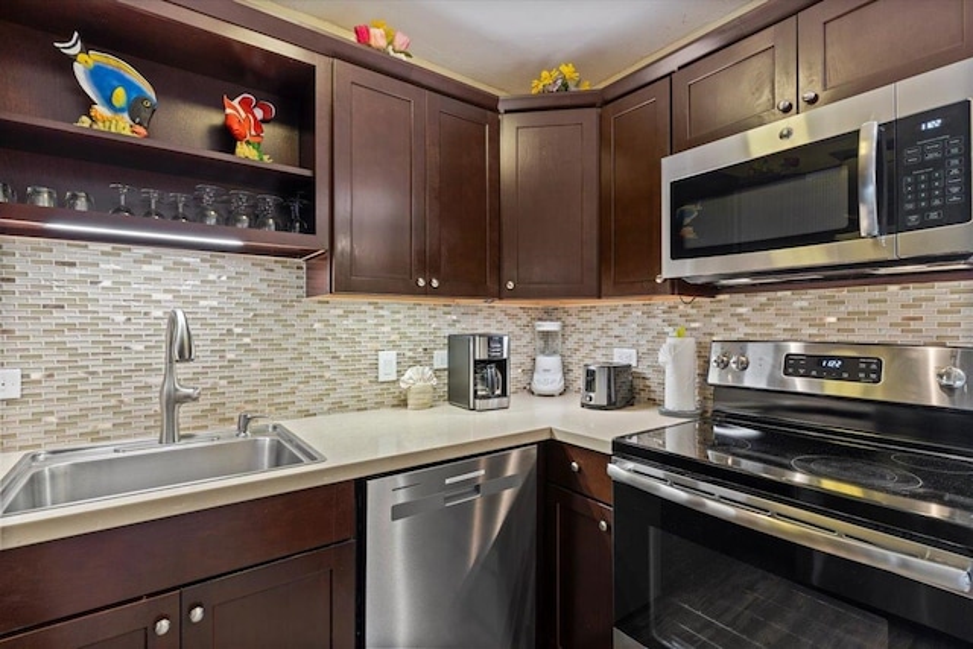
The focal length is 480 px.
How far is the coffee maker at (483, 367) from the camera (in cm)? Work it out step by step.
Endpoints: (479, 332), (479, 411)
Real size ≈ 31.8 cm
Size in the image = 411 − 332 = 79 px
Depth = focal length × real size / size in the image = 480 × 31.8 / 79 = 193.2 cm
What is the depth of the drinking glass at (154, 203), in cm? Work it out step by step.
Endpoints: (150, 188), (154, 218)
Real size ≈ 8.8 cm
Size in the image = √((154 − 150)² + (218 − 188)²) = 30 px
Depth = focal length × real size / size in the image = 480 × 8.8 / 30 = 140.8 cm
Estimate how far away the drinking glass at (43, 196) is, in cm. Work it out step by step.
Endpoints: (26, 195), (57, 197)
Real size ≈ 7.9 cm
Size in the image = √((57 − 26)² + (197 − 195)²) = 31 px
Depth = focal length × real size / size in the image = 480 × 7.9 / 31 = 122.3 cm
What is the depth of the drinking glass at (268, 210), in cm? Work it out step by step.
Endpoints: (269, 195), (268, 230)
Real size ≈ 11.3 cm
Size in the image = √((269 − 268)² + (230 − 195)²) = 35 px
Depth = focal length × real size / size in the image = 480 × 11.3 / 35 = 155.0 cm
